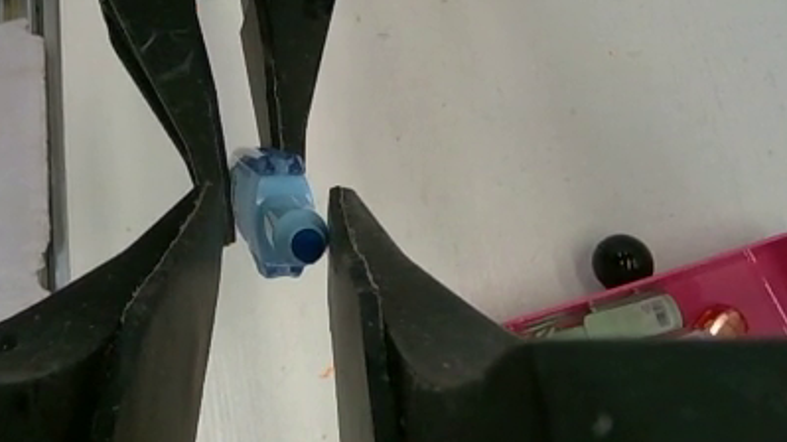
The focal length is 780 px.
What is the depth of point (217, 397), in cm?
41.8
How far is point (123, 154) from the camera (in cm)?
46.5
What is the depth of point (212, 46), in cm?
48.9
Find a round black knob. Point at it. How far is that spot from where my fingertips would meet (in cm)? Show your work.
Where the fingertips would meet: pixel (273, 204), depth ≈ 14.9 cm
Round black knob: pixel (624, 263), depth ≈ 39.1 cm
Ahead = object depth - fingertip depth = 39.1 - 14.9 = 24.2 cm
Right of the fingertips ≈ 16.8 cm
Down from the fingertips ≈ 5.7 cm
Distance = sqrt(ahead^2 + right^2 + down^2) = sqrt(24.2^2 + 16.8^2 + 5.7^2) = 30.0 cm
